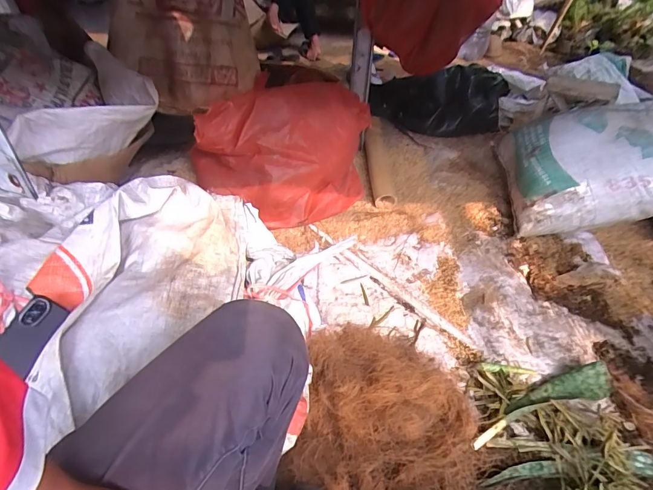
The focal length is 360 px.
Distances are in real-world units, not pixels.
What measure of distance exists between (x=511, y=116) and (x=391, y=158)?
0.636m

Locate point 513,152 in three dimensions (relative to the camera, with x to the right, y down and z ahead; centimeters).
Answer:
(64.9, -32.2, 126.6)

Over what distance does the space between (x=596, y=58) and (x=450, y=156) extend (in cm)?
77.6

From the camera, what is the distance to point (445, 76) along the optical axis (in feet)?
4.657

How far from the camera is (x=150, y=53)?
38.77 inches

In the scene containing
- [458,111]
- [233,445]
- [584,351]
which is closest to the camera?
[233,445]

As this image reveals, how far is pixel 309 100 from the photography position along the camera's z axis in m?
1.030

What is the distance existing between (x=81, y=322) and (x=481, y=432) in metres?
0.746

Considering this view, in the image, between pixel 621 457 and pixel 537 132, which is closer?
pixel 621 457

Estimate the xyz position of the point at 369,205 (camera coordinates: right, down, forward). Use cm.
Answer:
(14.4, -13.4, 123.4)

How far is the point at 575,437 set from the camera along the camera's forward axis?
0.690m

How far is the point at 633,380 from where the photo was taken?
825mm

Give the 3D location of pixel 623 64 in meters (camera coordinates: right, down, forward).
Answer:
(1.232, -0.750, 1.516)

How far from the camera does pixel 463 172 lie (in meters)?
1.420

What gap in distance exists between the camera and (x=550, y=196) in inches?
42.88

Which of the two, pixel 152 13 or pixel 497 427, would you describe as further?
pixel 152 13

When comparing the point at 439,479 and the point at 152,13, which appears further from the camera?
the point at 152,13

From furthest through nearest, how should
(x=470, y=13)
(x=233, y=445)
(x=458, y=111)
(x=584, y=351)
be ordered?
(x=458, y=111)
(x=470, y=13)
(x=584, y=351)
(x=233, y=445)

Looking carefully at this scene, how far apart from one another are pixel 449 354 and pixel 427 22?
0.974 meters

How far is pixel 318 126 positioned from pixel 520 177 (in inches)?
26.68

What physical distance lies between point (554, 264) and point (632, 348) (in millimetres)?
292

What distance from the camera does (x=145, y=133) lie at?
1.046m

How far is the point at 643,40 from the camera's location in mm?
2074
